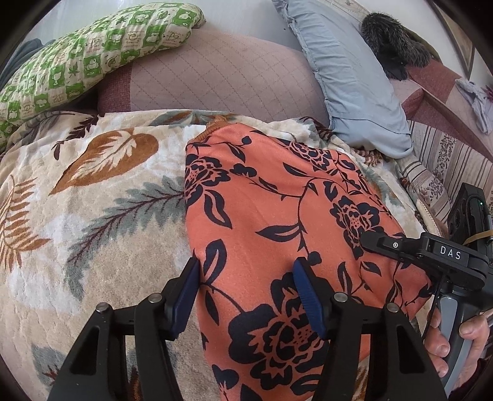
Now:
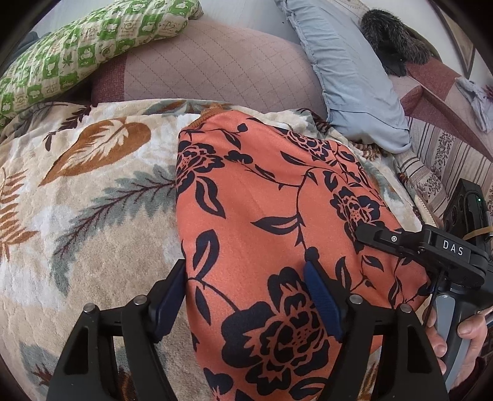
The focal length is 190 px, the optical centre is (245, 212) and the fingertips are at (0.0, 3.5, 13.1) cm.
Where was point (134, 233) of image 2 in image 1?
[145, 242]
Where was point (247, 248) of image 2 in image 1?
[251, 255]
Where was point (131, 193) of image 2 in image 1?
[141, 204]
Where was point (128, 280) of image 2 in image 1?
[141, 286]
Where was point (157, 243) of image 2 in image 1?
[168, 252]
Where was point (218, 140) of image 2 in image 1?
[224, 153]
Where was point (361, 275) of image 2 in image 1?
[360, 279]
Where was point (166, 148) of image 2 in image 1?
[174, 159]
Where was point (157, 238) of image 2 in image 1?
[168, 247]
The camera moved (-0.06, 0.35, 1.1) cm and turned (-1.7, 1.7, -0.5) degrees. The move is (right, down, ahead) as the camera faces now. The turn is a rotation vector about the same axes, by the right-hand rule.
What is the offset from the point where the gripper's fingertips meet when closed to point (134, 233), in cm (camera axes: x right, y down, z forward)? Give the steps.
In image 1: (145, 242)
Lens distortion: too large to triangulate
Depth ≈ 13.9 cm
Right of the camera ≈ -9.4 cm
Down from the camera ≈ 1.8 cm
Offset = (right, down, depth) - fingertips = (-9.4, 1.8, 13.9) - (0.0, 3.5, 13.1) = (-9.4, -1.7, 0.8) cm
Would the fingertips close on that exact spot? no
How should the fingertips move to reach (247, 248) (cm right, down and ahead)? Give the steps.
In image 1: (251, 255)
Lens distortion: small
Corrected for the turn = (251, 255) rotated by (1.7, -1.7, 0.5) degrees = (245, 249)
Disparity in x = 245 - 247 = -2 px, too small to triangulate
Depth ≈ 10.4 cm
Right of the camera = (x - centre x) × depth / focal length = (247 - 245) × 10.4 / 190 = 0.1 cm
Down from the camera = (y - centre y) × depth / focal length = (248 - 212) × 10.4 / 190 = 2.0 cm
Offset = (right, down, depth) - fingertips = (0.1, 2.0, 10.4) - (0.0, 3.5, 13.1) = (0.1, -1.5, -2.7) cm
Would the fingertips close on that exact spot? no
